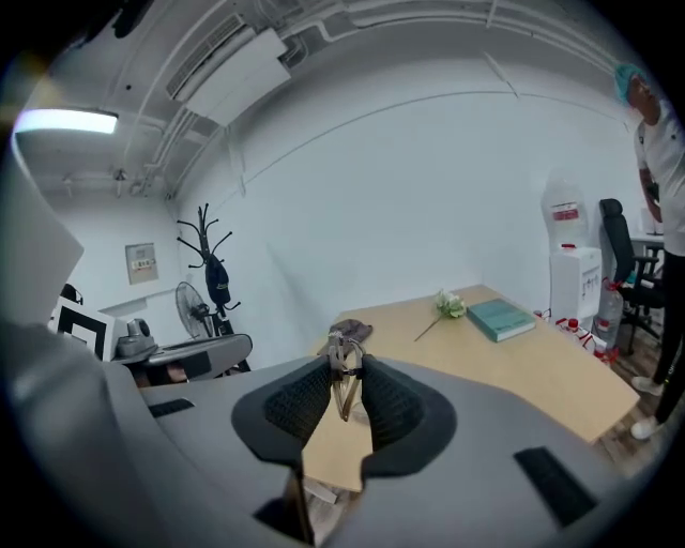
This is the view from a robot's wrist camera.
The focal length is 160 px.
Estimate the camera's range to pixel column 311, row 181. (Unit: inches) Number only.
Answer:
50.0
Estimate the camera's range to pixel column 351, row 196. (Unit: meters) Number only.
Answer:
1.180
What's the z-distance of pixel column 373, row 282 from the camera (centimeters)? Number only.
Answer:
122.6
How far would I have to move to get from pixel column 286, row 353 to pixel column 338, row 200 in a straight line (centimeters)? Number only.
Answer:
166.8
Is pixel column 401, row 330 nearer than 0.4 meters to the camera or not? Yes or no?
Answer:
no
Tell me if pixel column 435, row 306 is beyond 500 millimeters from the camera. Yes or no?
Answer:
yes
